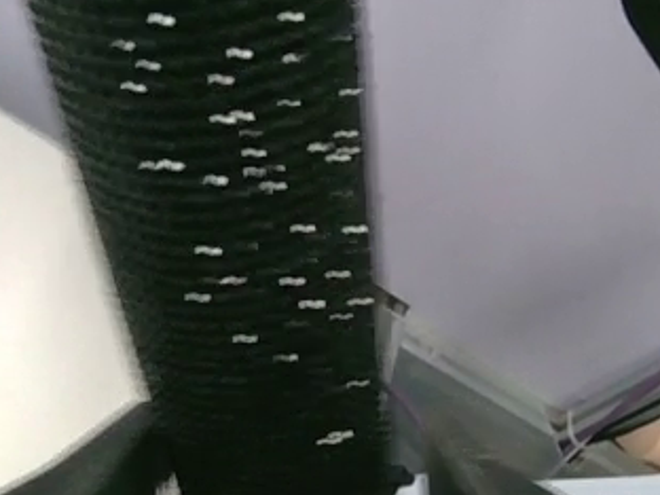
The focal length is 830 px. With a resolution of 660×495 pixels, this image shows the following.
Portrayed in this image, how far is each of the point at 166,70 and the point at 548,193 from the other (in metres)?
0.574

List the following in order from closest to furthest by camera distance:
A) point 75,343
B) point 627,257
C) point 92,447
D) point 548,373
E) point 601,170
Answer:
point 92,447 < point 75,343 < point 601,170 < point 627,257 < point 548,373

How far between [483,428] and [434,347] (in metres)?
0.085

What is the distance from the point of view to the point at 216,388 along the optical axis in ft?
0.376

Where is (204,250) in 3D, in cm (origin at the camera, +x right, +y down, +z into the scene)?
(-1.6, 0.1, 10.4)

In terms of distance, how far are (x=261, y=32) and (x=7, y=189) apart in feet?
1.820

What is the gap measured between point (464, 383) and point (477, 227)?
161 mm

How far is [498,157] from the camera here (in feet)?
2.046

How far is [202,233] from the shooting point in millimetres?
103

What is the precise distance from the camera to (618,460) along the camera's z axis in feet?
2.632

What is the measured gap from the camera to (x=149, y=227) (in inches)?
4.07

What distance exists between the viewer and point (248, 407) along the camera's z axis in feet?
0.379

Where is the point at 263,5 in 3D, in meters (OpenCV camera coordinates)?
(-0.007, -0.026, 0.091)

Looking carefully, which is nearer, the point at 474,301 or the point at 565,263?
the point at 565,263

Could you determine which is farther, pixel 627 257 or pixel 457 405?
pixel 457 405

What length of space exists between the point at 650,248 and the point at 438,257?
16.9cm

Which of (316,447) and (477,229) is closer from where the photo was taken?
(316,447)

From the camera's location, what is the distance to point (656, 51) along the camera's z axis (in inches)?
8.55

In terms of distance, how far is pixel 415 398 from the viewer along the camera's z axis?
0.711m

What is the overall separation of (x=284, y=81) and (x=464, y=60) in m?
0.499

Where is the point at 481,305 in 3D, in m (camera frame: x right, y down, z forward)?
(0.134, 0.052, 0.735)

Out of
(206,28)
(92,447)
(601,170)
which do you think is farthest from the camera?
(601,170)

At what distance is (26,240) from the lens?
586 mm
